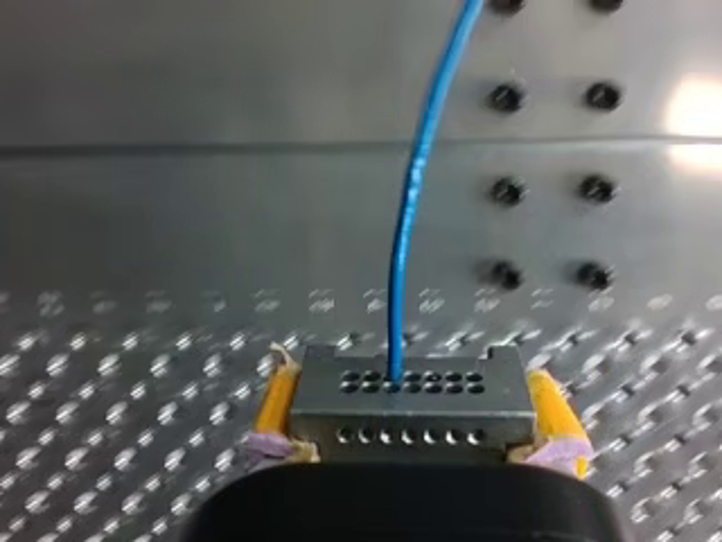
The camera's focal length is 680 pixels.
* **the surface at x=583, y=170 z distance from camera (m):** 0.22
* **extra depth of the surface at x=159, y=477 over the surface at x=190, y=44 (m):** 0.04
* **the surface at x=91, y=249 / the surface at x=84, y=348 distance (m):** 0.04
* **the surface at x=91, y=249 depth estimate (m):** 0.25
